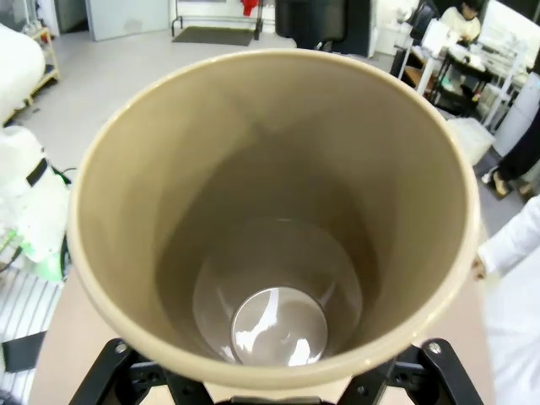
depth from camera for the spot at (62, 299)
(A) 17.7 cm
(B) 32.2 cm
(B)

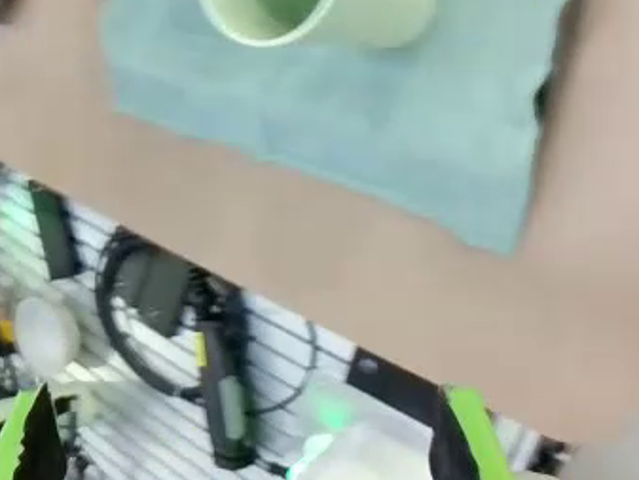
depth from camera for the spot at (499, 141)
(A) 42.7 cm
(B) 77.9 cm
(A)

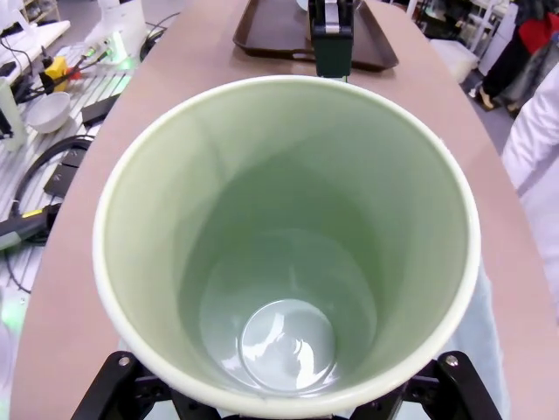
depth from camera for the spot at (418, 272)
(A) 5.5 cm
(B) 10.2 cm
(B)

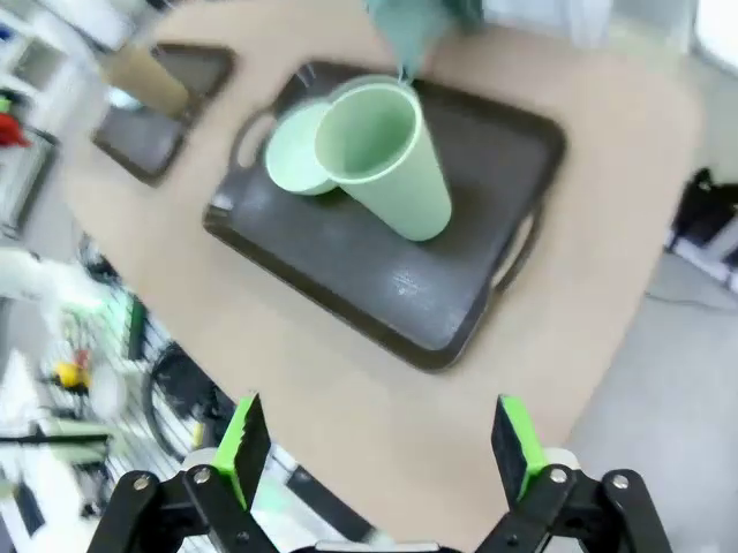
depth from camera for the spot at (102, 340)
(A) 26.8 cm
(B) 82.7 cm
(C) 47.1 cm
(B)

